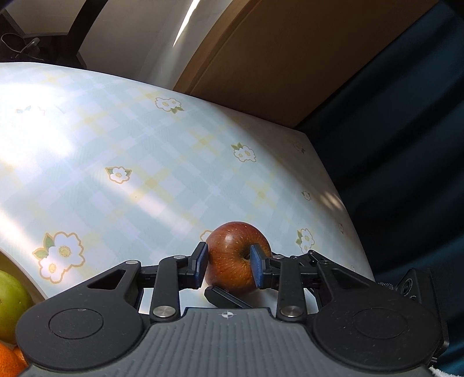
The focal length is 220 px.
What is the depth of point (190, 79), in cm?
34.7
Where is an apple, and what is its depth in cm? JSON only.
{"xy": [229, 268], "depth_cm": 14.2}
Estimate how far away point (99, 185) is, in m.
0.170
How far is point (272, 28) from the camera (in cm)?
27.1
